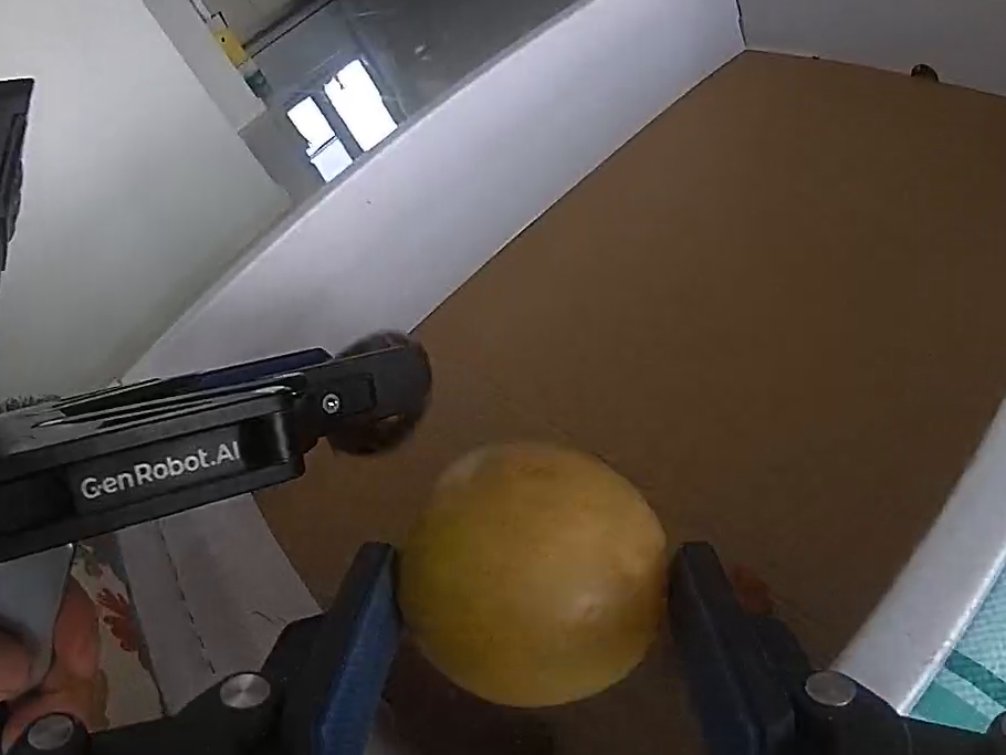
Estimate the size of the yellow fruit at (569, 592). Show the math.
Physical span ≈ 4.2 cm
Endpoints: (419, 518), (654, 635)
Span in the image = √((654 − 419)² + (635 − 518)²) = 263 px
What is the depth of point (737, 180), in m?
0.334
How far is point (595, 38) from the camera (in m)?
0.351
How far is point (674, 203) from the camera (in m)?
0.342
